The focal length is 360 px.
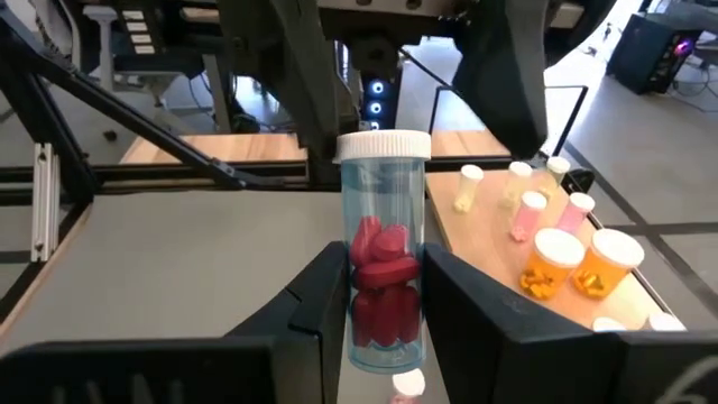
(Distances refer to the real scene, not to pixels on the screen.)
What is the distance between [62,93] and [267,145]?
305 millimetres

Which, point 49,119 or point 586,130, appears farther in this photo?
point 586,130

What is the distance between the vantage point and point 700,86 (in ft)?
9.569

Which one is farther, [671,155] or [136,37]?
[671,155]

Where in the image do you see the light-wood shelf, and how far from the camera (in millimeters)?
(493,225), 462 millimeters

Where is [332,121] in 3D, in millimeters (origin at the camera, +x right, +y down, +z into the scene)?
(-6, -22, 103)

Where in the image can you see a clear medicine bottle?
(383,258)

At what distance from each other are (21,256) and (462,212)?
58.4 cm

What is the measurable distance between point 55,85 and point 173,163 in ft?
0.599

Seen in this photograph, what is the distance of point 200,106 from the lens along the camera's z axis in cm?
215.9

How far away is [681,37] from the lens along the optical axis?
2596mm

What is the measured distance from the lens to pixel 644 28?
2.764 m

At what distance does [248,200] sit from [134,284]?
187 mm

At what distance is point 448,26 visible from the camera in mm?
157

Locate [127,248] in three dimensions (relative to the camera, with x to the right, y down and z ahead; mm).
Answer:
(-299, 62, 479)

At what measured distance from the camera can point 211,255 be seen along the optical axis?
0.473 m

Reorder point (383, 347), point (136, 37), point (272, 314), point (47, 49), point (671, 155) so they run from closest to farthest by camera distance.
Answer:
point (272, 314) → point (383, 347) → point (47, 49) → point (136, 37) → point (671, 155)

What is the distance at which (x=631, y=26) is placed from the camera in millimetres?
2874

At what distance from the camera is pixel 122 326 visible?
0.397 metres
